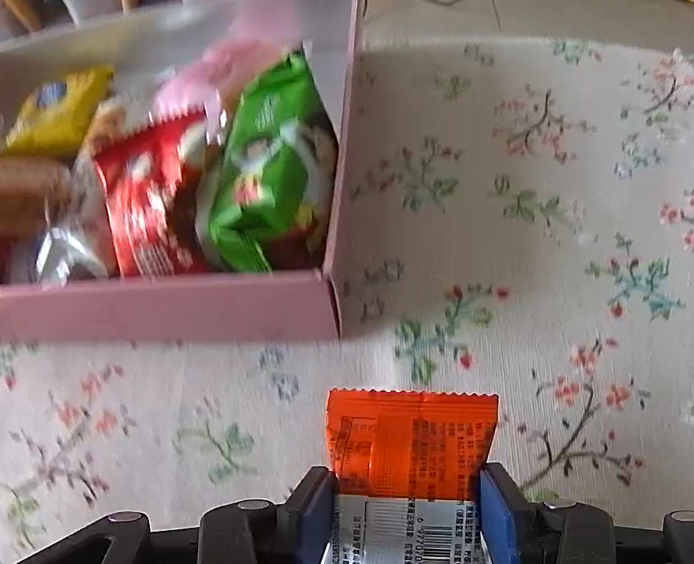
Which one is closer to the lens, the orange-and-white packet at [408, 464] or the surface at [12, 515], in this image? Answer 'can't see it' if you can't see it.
orange-and-white packet at [408, 464]
